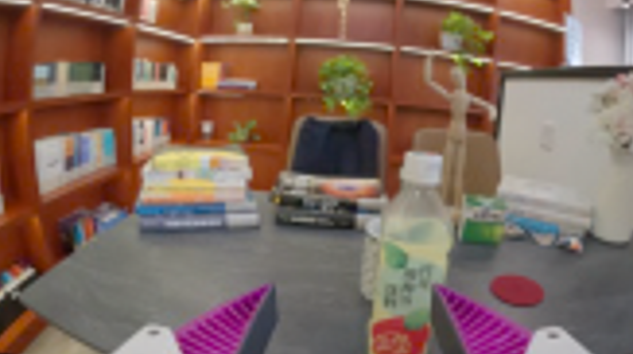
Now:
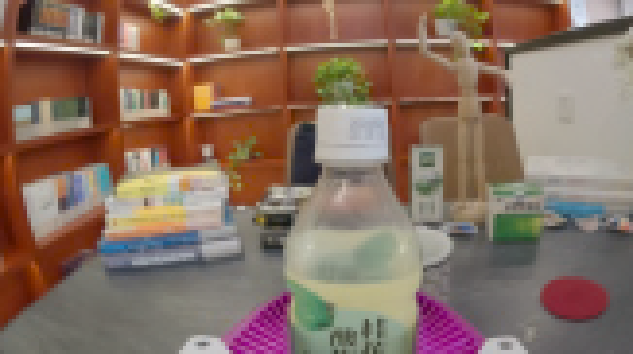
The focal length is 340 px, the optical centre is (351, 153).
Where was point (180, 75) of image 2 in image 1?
[190, 52]
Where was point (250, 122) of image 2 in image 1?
[252, 105]
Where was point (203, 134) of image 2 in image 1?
[206, 111]
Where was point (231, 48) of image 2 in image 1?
[243, 32]
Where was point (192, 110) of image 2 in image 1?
[198, 87]
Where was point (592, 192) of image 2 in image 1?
[550, 213]
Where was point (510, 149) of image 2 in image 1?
[492, 166]
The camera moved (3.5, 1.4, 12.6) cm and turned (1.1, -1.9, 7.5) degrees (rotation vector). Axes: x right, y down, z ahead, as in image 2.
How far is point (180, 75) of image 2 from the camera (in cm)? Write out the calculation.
Same point in image 1: (190, 52)
Lens distortion: too large to triangulate
Depth ~ 253.8 cm
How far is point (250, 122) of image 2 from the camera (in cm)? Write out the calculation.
Same point in image 1: (252, 105)
Lens distortion: small
Without the rotation = (252, 105) rotated by (-1.1, 1.9, -7.5) degrees = (259, 124)
Parallax in x = 259 - 250 = 9 px, too small to triangulate
Depth ~ 271.7 cm
